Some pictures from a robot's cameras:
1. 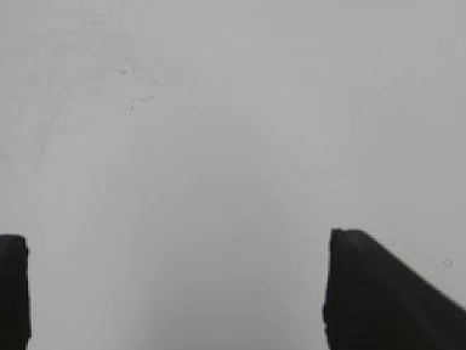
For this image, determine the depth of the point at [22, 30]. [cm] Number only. 48.3
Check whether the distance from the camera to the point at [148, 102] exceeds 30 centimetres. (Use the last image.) Yes
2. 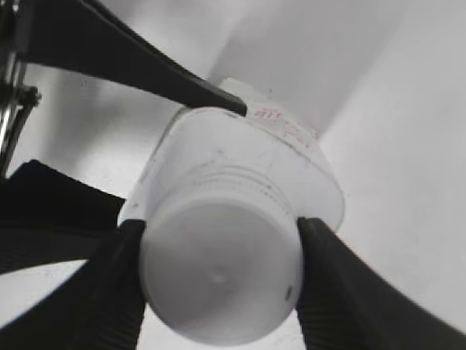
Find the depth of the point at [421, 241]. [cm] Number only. 23.6
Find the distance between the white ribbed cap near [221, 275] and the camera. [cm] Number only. 10.2
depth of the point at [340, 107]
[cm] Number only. 21.7
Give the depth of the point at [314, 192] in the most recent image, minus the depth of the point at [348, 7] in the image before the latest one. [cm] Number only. -39.7
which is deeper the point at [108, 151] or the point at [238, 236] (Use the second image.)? point at [108, 151]
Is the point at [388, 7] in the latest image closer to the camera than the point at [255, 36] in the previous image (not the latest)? Yes
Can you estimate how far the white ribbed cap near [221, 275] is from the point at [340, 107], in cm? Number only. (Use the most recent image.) 14.0
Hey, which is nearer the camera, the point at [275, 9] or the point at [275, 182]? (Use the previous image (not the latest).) point at [275, 182]
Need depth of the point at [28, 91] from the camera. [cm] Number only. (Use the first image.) 44.5
